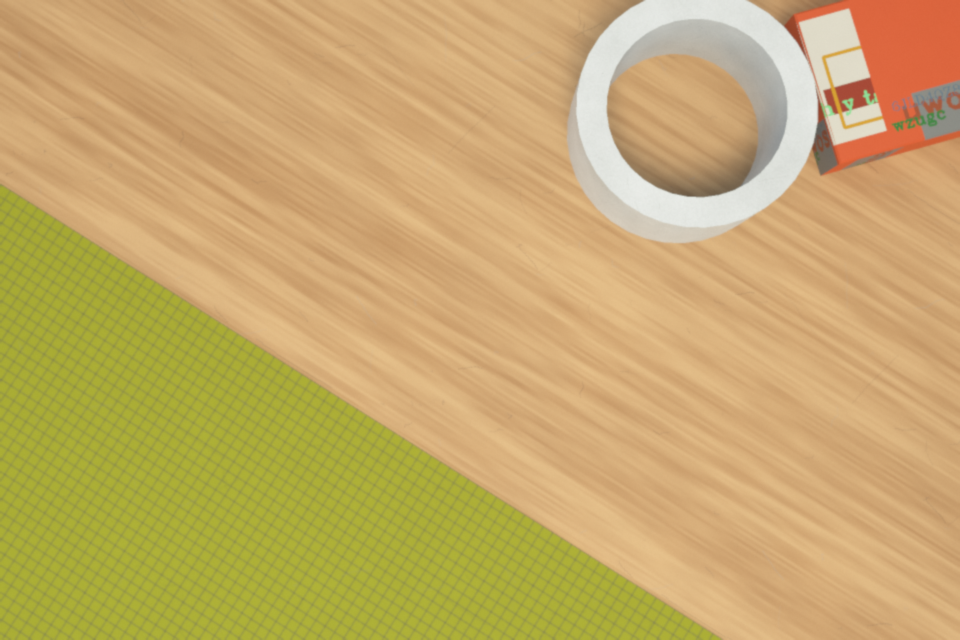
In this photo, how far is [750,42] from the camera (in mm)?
464

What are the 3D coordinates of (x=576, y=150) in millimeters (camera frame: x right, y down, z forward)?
(42, -74, 477)

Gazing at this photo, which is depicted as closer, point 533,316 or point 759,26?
point 759,26

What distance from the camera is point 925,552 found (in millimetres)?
493

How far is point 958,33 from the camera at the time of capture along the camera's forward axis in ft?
1.574

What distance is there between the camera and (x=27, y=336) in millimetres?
1193

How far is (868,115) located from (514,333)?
182 millimetres

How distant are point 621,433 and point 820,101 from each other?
0.171 m

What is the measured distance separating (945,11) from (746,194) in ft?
0.420

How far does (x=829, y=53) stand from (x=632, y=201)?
0.377 ft

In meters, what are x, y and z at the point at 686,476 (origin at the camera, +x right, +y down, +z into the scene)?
(0.094, 0.071, 0.495)

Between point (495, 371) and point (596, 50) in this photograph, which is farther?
point (495, 371)

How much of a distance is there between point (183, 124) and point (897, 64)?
1.056 feet

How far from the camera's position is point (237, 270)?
50.0 cm

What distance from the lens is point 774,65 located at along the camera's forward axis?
1.508 feet

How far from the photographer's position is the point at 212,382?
1191 millimetres

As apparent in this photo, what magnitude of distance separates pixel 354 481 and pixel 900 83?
2.702 ft

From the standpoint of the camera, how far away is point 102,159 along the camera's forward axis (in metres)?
0.503

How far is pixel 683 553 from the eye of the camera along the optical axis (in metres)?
0.492

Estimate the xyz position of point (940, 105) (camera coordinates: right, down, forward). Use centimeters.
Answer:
(20.1, -9.4, 47.8)
